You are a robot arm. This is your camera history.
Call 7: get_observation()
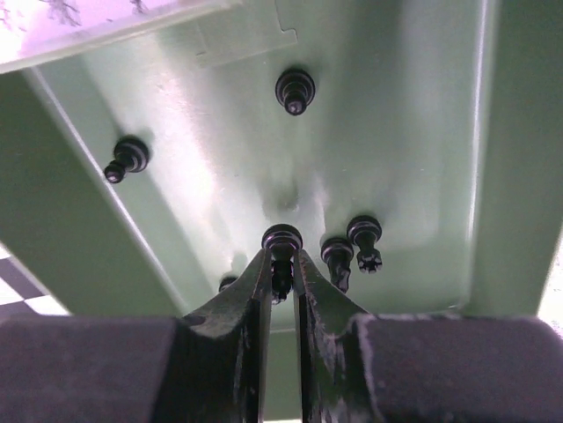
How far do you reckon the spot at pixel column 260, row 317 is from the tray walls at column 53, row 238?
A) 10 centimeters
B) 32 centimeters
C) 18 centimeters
A) 10 centimeters
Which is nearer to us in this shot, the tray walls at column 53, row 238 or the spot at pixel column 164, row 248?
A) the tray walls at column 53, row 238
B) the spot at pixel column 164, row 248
A) the tray walls at column 53, row 238
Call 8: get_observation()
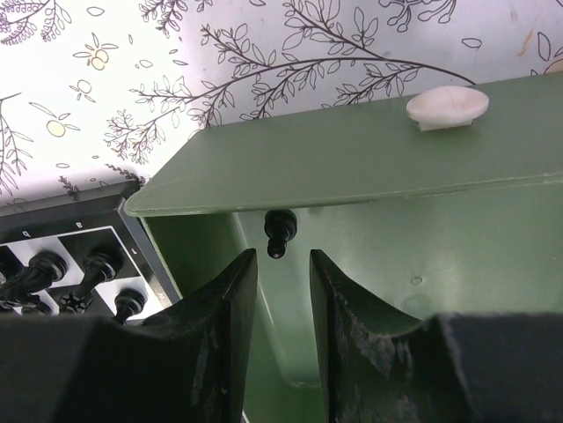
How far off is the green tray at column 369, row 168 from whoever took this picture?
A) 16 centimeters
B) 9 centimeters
B) 9 centimeters
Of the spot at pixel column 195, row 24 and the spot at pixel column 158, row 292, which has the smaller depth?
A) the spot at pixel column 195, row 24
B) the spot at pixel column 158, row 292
A) the spot at pixel column 195, row 24
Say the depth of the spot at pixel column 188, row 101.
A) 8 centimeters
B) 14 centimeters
B) 14 centimeters
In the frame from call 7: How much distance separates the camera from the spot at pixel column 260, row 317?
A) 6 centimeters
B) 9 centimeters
B) 9 centimeters
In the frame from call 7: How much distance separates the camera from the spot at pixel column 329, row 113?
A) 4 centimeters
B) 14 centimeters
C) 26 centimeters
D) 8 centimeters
B) 14 centimeters
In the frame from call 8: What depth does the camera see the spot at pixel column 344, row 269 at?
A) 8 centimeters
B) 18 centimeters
B) 18 centimeters
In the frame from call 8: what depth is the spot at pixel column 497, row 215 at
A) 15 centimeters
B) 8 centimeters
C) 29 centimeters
A) 15 centimeters
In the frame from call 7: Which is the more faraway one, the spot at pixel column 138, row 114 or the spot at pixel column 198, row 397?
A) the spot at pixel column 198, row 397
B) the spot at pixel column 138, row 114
B) the spot at pixel column 138, row 114
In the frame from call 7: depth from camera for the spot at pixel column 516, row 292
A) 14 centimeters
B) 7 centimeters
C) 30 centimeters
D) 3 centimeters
A) 14 centimeters
